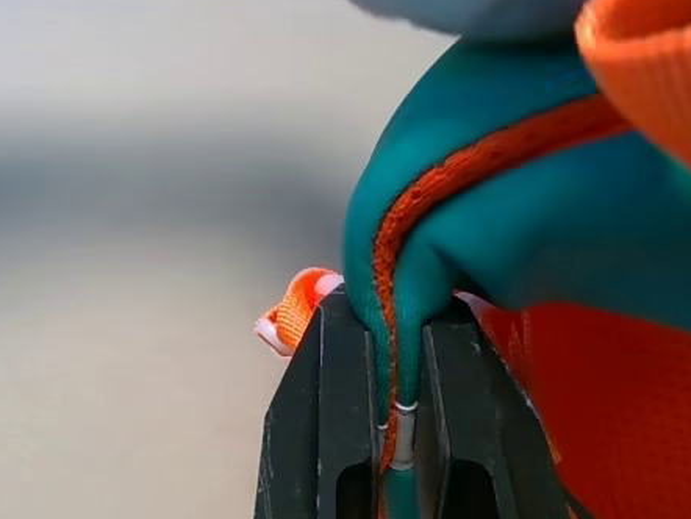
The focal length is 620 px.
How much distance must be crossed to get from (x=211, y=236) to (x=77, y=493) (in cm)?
15.1

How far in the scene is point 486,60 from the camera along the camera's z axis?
4.03 inches

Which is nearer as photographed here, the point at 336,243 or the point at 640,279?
the point at 640,279

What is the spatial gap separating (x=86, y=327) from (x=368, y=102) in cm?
27.6

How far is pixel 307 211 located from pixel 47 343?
0.528 ft

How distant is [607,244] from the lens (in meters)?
0.091

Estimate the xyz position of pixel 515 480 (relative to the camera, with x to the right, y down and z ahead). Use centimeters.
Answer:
(2.2, 2.9, 8.1)

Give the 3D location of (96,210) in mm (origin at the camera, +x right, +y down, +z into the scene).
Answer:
(-134, -26, 330)

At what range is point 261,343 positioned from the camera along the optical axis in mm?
296

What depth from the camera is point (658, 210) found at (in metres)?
0.085

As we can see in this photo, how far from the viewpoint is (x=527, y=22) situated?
0.326 ft

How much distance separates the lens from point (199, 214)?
34.5 cm

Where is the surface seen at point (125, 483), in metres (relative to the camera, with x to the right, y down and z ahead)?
(-0.085, 0.087, 0.235)

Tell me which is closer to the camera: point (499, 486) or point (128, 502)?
point (499, 486)

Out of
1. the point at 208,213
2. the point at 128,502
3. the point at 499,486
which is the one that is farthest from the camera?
the point at 208,213

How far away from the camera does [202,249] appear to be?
329 millimetres

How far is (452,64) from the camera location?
10.7 cm

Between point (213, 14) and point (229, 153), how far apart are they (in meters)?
0.180

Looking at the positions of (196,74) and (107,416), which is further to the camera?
(196,74)

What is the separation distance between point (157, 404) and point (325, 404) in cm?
18.9

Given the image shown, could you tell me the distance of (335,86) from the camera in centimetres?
47.1

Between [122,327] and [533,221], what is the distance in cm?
23.3

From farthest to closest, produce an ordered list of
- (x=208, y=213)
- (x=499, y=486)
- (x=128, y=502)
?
(x=208, y=213)
(x=128, y=502)
(x=499, y=486)
